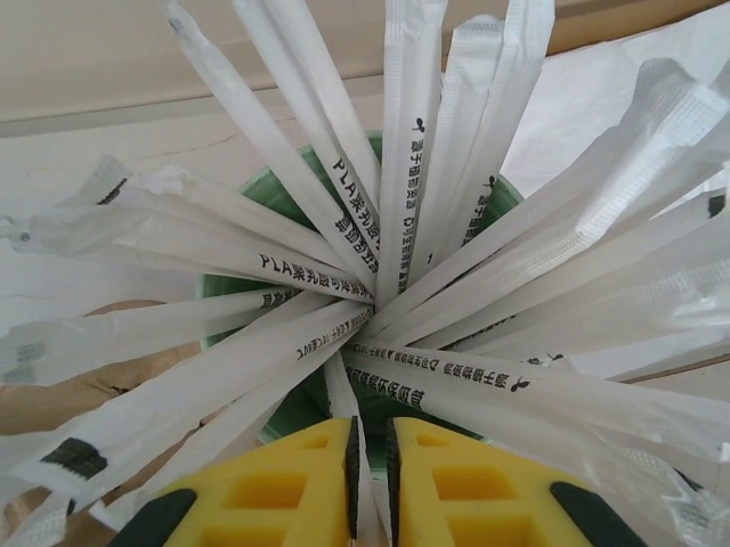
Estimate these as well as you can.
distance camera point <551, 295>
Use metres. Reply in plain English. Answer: From the viewpoint of this photo, point <551, 295> is 0.110 m away.
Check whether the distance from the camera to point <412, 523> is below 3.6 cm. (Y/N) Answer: N
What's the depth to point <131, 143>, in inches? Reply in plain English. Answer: The estimated depth of point <131, 143> from the camera is 12.8 in.
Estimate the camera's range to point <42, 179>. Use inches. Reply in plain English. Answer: From the viewpoint of this photo, point <42, 179> is 12.6 in away.
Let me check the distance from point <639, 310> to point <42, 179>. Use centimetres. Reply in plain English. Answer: A string stretched from point <639, 310> to point <42, 179> would measure 37.6 cm.
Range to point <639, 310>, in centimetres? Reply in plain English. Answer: The z-distance from the camera to point <639, 310> is 9.3 cm.
